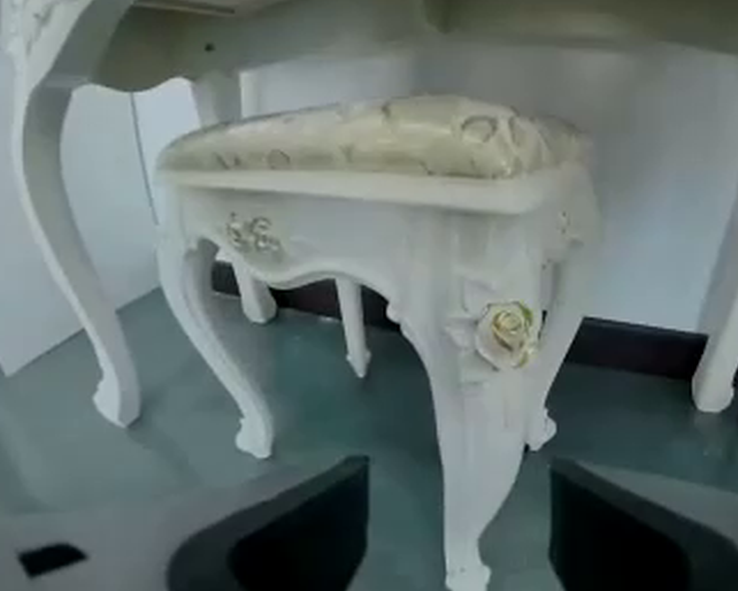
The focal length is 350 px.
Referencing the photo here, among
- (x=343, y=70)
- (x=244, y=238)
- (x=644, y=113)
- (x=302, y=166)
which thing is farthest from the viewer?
(x=343, y=70)

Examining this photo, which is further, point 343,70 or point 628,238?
point 343,70

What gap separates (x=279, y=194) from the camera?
0.20 meters

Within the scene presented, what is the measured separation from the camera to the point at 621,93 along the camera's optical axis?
1.149 feet

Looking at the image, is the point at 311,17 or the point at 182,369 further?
the point at 182,369

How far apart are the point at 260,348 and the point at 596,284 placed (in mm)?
682

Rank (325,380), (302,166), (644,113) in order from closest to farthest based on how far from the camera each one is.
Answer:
(302,166) → (644,113) → (325,380)

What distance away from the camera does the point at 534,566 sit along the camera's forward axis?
12.89 inches

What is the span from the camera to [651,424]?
1.399 feet

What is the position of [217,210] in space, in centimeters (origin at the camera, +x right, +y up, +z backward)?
(-11.6, 6.3, -25.7)

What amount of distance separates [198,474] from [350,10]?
72.7cm

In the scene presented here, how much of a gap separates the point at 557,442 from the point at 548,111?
1.653 ft

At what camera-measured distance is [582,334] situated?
53.7 cm

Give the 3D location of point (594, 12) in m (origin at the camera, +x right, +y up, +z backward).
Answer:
(0.240, 0.331, -0.273)

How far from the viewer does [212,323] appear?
15.17 inches

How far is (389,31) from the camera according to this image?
0.42 m

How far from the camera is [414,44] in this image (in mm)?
465

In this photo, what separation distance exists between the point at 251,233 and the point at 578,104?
1.505ft

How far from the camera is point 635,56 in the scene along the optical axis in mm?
316

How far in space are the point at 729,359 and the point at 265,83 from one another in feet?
3.19

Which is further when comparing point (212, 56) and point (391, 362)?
point (391, 362)

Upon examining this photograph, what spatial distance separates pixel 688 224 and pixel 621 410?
326 millimetres

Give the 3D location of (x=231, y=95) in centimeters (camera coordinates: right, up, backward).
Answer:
(-27.9, 37.7, -61.6)
